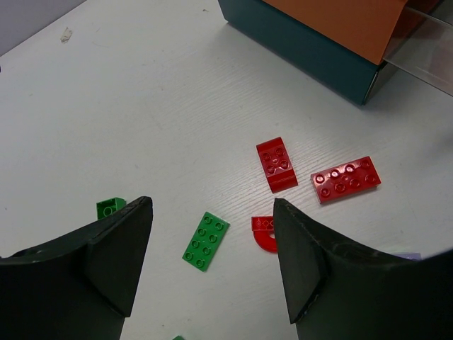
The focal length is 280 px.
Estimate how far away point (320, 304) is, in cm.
8.3
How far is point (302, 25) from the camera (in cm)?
27.7
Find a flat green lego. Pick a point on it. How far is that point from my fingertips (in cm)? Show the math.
Where the fingertips would meet: at (211, 204), depth ≈ 14.9 cm
Flat green lego: at (205, 241), depth ≈ 33.1 cm
Forward = object depth - fingertip depth = 33.1 - 14.9 = 18.2 cm
Right of the fingertips ≈ -1.3 cm
Down from the fingertips ≈ 6.5 cm
Straight-line distance = √(forward² + right² + down²) = √(18.2² + (-1.3)² + 6.5²) = 19.4 cm
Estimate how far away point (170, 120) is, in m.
0.394
